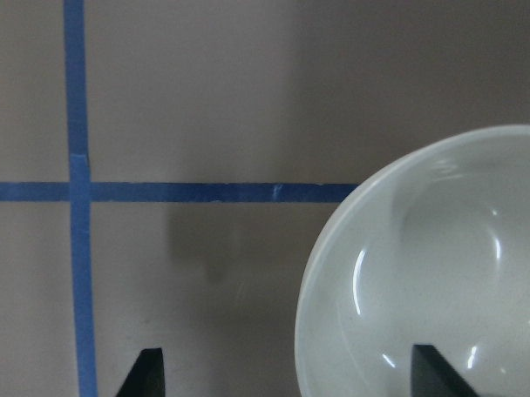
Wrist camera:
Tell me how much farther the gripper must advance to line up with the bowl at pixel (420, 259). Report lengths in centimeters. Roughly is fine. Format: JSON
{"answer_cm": 5}
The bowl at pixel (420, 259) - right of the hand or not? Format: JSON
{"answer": true}
